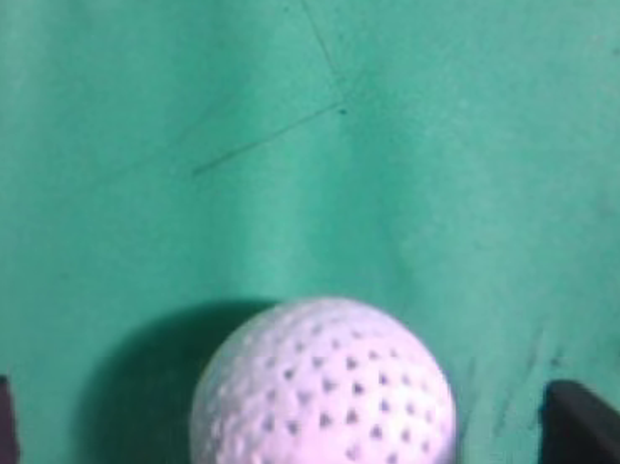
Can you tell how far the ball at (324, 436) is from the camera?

4.4 in

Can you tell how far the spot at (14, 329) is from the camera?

5.8 in

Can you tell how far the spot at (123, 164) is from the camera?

5.8 in

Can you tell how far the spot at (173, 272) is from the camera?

5.8 in

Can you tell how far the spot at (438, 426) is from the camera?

4.8 in

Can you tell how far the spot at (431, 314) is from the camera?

6.0 in

